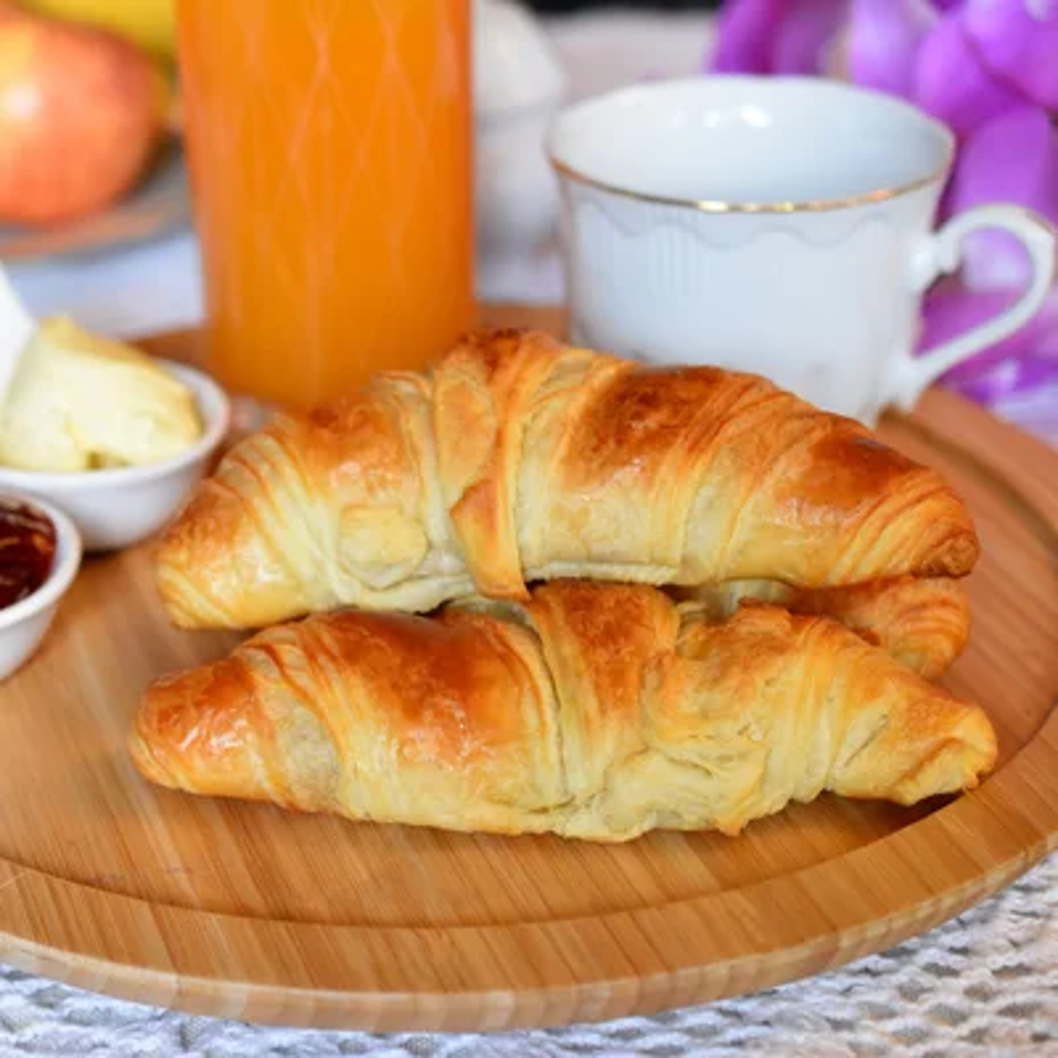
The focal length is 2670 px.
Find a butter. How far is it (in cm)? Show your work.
Position in the image: (88, 406)
Endpoints: (6, 406), (197, 408)
Apparent size = √((197 − 6)² + (408 − 406)²) = 191 px
Real size ≈ 4.2 cm
Distance from the camera = focal length × real size ÷ apparent size = 2670 × 4.2 ÷ 191 = 58.7 cm
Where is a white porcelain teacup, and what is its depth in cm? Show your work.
Position in the image: (771, 231)
Endpoints: (559, 178), (1040, 300)
Apparent size = √((1040 − 559)² + (300 − 178)²) = 496 px
Real size ≈ 10.9 cm
Distance from the camera = focal length × real size ÷ apparent size = 2670 × 10.9 ÷ 496 = 58.7 cm
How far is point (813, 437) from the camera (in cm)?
51.4
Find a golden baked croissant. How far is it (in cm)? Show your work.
Position in the image: (559, 718)
Endpoints: (138, 718), (987, 726)
Apparent size = √((987 − 138)² + (726 − 718)²) = 849 px
Real size ≈ 15.6 cm
Distance from the camera = focal length × real size ÷ apparent size = 2670 × 15.6 ÷ 849 = 49.1 cm
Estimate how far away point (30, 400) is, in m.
0.59
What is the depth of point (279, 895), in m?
0.49
